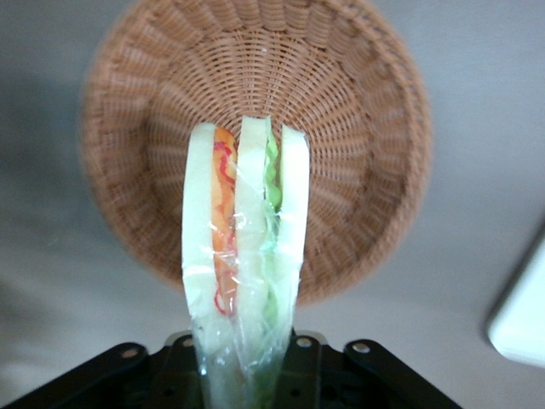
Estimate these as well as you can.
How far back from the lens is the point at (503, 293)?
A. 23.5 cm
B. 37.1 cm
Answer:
B.
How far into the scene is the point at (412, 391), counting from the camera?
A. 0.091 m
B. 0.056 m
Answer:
A.
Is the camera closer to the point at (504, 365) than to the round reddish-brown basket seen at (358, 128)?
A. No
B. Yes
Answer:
A.
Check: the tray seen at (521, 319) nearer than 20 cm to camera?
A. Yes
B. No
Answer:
B.
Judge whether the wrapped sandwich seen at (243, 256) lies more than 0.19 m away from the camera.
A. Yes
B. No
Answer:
B.
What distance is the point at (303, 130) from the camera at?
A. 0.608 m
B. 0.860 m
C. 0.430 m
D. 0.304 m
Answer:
D.
